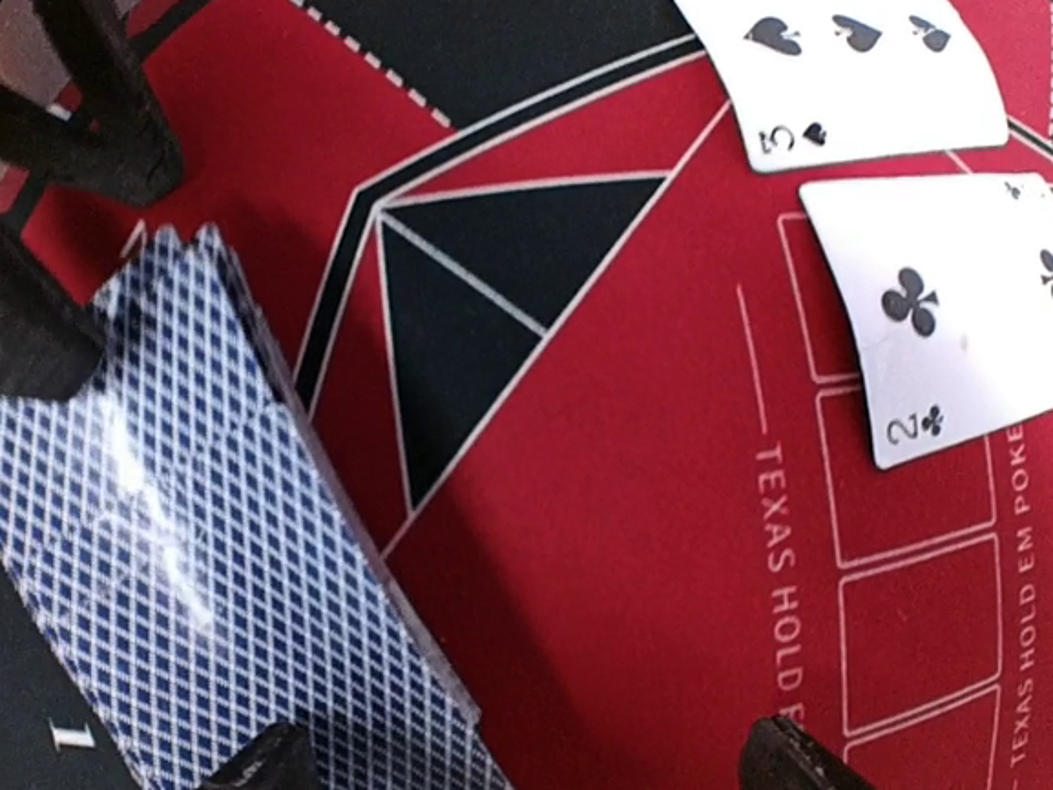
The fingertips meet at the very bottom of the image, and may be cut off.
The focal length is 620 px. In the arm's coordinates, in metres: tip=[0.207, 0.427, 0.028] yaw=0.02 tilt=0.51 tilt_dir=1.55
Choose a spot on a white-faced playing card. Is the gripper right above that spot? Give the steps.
White-faced playing card: at (962, 272)
Going straight down, the gripper lands at: (527, 730)
Offset right in the image ~ 0.099 m
Offset up in the image ~ 0.088 m
Image right, in the arm's axes = (cos(yaw), sin(yaw)) = (cos(0.02), sin(0.02)) = (1.000, 0.020)
Image up, in the arm's axes = (-sin(yaw), cos(yaw)) = (-0.020, 1.000)
Move = offset right * image right + offset up * image up = 0.099 * (1.000, 0.020) + 0.088 * (-0.020, 1.000) = (0.097, 0.090) m
New position = tip + move = (0.207, 0.427) + (0.097, 0.090) = (0.304, 0.517) m
Length of the move = sqrt(0.097**2 + 0.090**2) = 0.132 m
Lined up (within 0.02 m)? 0.132 >= 0.02, so no
